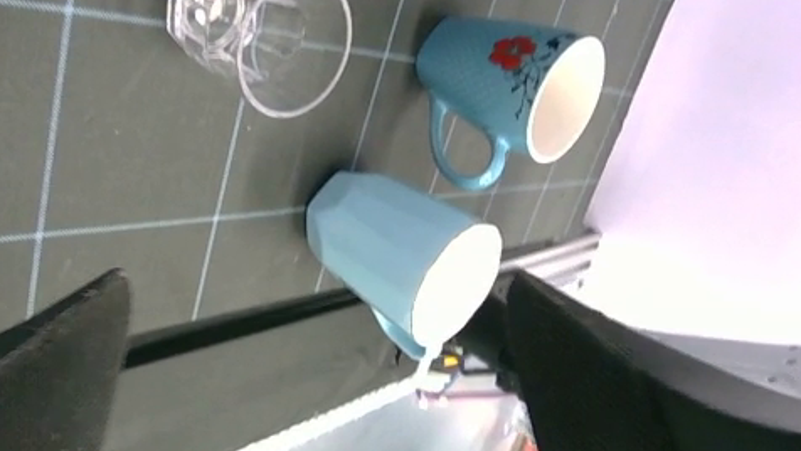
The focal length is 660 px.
How wide is the light blue mug seen at x=522, y=83, for grasping purposes?
A) 7.1 inches B) 4.2 inches C) 12.1 inches
Answer: B)
